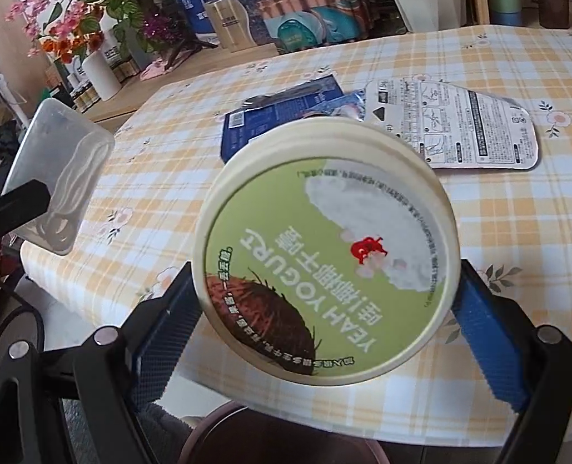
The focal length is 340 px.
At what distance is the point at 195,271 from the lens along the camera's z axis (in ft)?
0.339

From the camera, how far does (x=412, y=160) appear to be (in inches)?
3.45

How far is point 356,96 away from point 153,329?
31.5 cm

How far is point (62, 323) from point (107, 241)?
1.031 metres

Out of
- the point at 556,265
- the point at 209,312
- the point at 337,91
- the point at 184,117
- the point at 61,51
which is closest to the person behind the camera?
the point at 209,312

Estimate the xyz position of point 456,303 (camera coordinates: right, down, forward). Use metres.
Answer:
(0.055, 0.026, 0.103)

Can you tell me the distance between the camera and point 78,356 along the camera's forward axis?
0.070 metres

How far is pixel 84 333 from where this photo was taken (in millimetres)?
1047

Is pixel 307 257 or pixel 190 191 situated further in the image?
pixel 190 191

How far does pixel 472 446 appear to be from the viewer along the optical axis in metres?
0.167

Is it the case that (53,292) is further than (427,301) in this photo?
Yes

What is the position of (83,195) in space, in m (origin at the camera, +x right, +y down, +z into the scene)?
(-0.113, -0.016, 0.166)

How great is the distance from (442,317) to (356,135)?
0.201 ft

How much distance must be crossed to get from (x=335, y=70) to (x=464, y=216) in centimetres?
35.9

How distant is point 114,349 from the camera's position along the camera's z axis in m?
0.076

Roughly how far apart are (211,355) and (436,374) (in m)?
0.172

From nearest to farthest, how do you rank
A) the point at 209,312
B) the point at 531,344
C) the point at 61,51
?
the point at 531,344 → the point at 209,312 → the point at 61,51

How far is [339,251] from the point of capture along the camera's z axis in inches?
3.68

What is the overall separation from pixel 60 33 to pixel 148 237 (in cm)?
70.6

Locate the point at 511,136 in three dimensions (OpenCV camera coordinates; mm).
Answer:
(205, -81, 254)

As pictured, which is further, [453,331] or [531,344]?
[453,331]

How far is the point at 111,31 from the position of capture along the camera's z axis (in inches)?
41.44

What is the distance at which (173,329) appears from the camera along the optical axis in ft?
0.309
